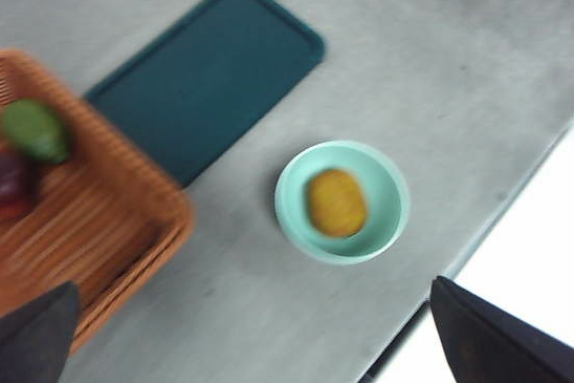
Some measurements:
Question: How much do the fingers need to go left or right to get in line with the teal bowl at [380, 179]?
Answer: 12.3 cm to the right

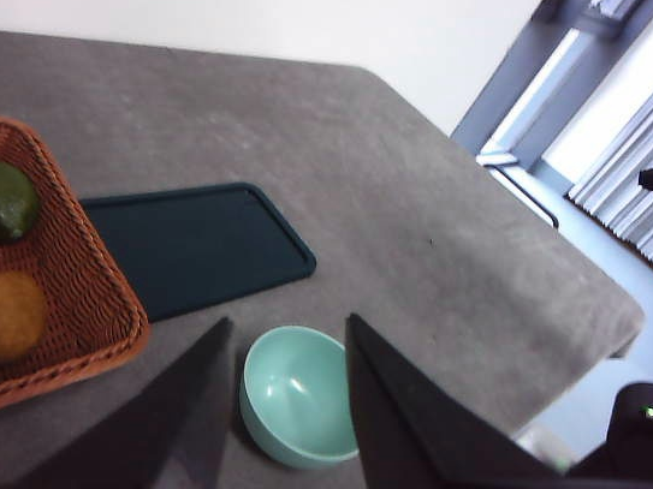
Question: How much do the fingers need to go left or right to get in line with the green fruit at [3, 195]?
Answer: 24.3 cm to the left

